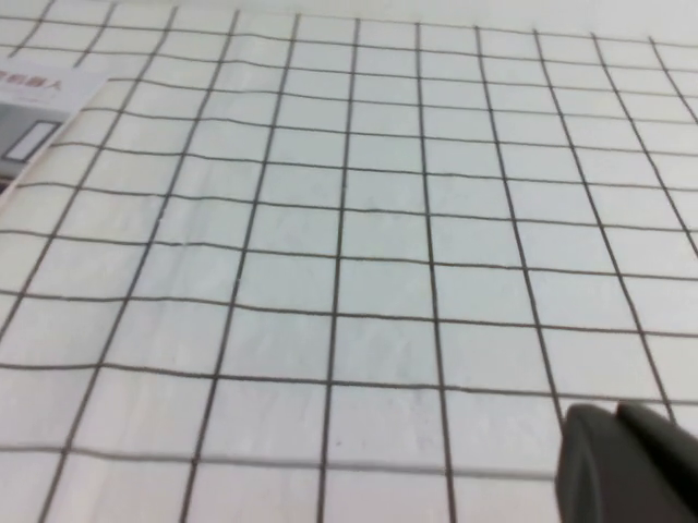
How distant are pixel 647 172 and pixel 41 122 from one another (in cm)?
36.8

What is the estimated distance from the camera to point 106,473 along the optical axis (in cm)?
24.5

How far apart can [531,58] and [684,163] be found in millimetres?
148

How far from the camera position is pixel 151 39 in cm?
48.3

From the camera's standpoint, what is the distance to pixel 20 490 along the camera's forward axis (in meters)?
0.238

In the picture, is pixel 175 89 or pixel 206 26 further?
pixel 206 26

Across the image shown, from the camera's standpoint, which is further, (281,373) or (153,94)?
(153,94)

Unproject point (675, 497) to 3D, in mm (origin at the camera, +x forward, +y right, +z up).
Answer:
(86, 42, -29)

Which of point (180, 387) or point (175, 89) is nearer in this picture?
point (180, 387)

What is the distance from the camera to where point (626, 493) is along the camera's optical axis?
0.086 m

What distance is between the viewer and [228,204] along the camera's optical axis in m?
0.360

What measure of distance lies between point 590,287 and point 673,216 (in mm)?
91

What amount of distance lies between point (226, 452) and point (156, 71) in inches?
11.70

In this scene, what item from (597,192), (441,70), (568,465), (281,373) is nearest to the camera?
(568,465)

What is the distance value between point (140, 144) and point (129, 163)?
20mm

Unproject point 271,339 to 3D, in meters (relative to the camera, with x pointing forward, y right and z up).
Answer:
(0.296, -0.034, -0.029)

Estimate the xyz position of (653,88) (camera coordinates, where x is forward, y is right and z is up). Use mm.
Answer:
(494, 227, 139)

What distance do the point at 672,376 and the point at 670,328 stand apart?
0.030 metres

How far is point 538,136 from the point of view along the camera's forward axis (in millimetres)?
435

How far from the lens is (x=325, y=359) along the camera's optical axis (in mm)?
291

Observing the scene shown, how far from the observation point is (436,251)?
1.141 ft

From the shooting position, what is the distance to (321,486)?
0.818 feet

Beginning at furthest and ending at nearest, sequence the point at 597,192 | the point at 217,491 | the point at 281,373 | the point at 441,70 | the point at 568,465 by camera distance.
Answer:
the point at 441,70
the point at 597,192
the point at 281,373
the point at 217,491
the point at 568,465
